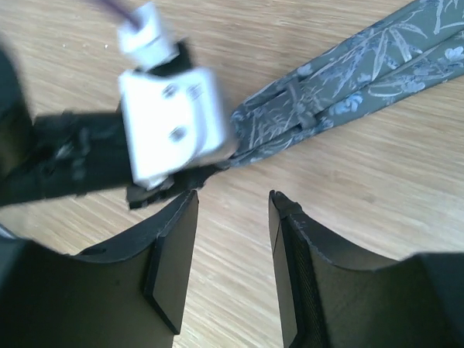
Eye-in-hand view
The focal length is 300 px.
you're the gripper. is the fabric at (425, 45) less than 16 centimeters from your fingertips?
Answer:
No
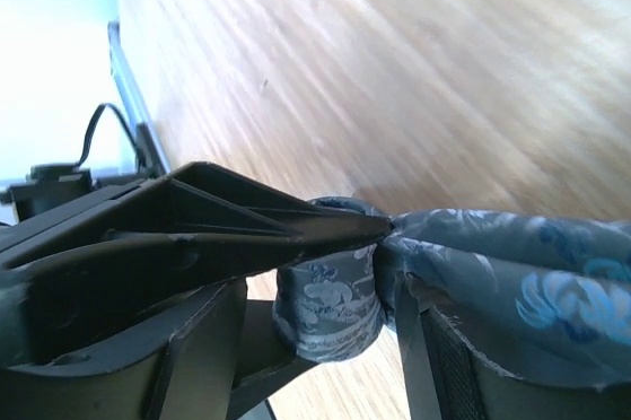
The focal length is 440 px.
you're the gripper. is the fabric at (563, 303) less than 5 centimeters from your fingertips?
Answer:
No
